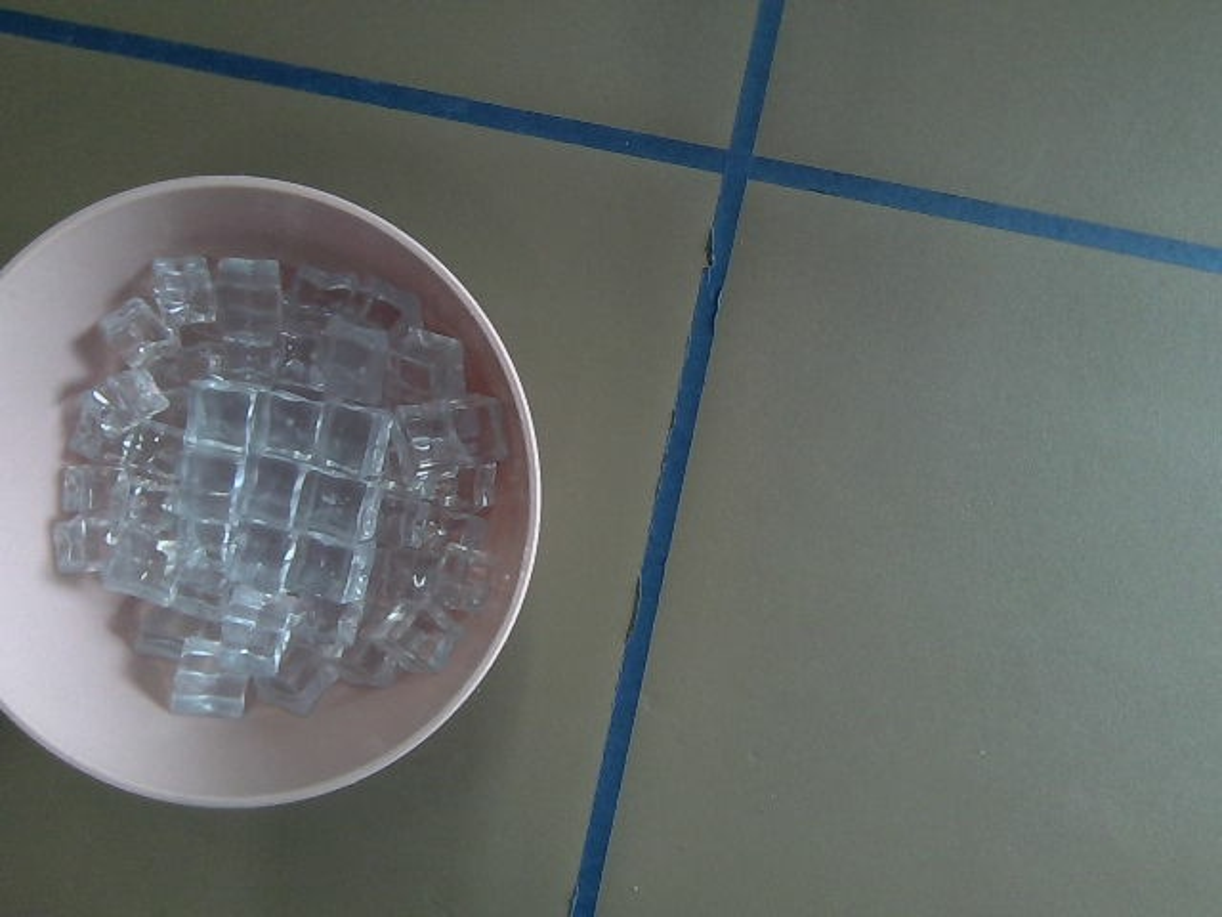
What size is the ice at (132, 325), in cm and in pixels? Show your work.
True size ≈ 2.1 cm
Opposite edges: (121, 307), (153, 357)
Size in the image = sqrt((153 - 121)^2 + (357 - 307)^2) = 59 px
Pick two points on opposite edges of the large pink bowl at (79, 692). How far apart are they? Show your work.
True size ≈ 19.9 cm
Opposite edges: (270, 180), (270, 803)
Size in the image = 803 - 180 = 623 px
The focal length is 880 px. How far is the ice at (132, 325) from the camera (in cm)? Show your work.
Distance from the camera = focal length * true size / size in the image = 880 * 2.1 / 59 = 31.3 cm
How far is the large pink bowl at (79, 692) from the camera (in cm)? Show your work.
Distance from the camera = focal length * true size / size in the image = 880 * 19.9 / 623 = 28.1 cm
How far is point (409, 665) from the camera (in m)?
0.329
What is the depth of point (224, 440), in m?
0.322
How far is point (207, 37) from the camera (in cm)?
37.3
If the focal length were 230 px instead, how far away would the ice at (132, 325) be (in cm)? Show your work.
Distance from the camera = focal length * true size / size in the image = 230 * 2.1 / 59 = 8.2 cm
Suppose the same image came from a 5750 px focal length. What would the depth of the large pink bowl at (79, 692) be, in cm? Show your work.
Distance from the camera = focal length * true size / size in the image = 5750 * 19.9 / 623 = 183.7 cm
